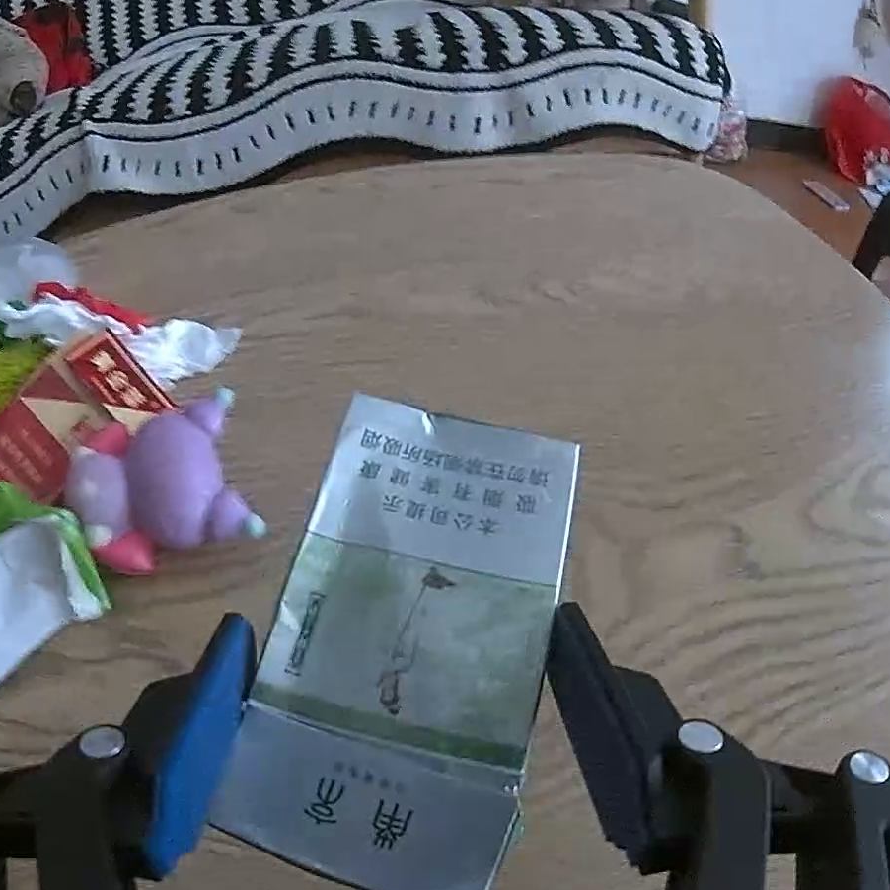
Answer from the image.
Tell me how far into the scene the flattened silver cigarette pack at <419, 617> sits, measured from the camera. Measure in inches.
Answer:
4.5 in
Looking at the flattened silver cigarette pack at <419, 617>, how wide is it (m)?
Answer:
0.054 m
